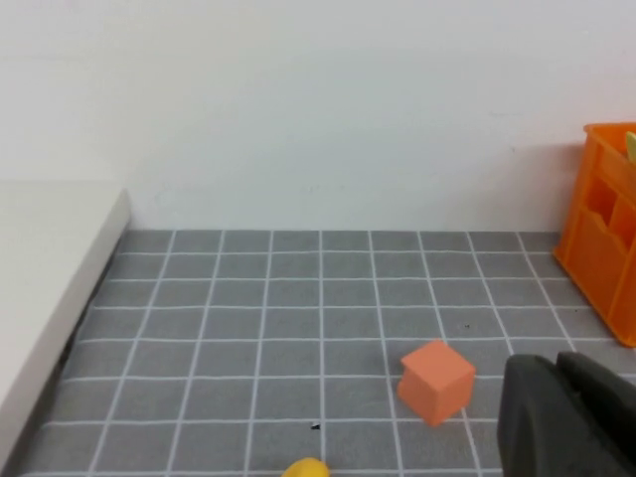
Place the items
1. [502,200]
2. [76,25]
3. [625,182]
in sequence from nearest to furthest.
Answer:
[625,182]
[76,25]
[502,200]

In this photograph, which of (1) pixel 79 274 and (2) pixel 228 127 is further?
(2) pixel 228 127

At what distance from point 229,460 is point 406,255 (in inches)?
10.79

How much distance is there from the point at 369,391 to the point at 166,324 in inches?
7.10

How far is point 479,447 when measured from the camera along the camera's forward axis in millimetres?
401

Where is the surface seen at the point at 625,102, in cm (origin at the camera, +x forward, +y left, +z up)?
(54.4, -28.0, 13.0)

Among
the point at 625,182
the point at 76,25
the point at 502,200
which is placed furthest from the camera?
the point at 502,200

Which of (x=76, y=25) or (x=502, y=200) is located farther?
(x=502, y=200)

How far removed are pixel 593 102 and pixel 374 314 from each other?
0.906ft

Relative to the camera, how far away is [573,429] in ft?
0.27

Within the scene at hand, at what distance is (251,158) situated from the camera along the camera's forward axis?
579 mm

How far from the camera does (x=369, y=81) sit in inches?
21.10

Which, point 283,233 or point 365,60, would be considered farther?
point 283,233

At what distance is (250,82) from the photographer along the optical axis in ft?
1.77

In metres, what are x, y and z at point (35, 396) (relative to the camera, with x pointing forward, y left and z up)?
(0.415, 0.191, -0.102)

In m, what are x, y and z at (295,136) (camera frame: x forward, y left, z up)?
(0.566, 0.018, 0.105)

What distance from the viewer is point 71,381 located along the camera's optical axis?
0.45m

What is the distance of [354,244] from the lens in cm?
60.1

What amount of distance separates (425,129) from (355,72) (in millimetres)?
87

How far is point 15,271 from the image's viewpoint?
0.49m

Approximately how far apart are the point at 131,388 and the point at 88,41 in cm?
29.8

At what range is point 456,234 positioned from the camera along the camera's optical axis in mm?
616

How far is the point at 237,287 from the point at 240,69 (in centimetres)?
19.5
